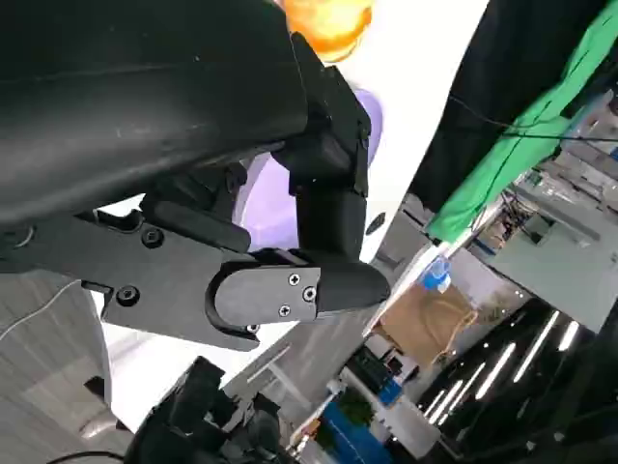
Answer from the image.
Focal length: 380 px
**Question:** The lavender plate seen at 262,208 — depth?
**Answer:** 38.1 cm

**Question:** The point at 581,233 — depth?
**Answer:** 123.6 cm

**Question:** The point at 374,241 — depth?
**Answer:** 80.2 cm

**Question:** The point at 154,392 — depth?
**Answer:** 48.2 cm

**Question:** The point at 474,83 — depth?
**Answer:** 68.7 cm

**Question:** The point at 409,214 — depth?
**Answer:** 97.9 cm

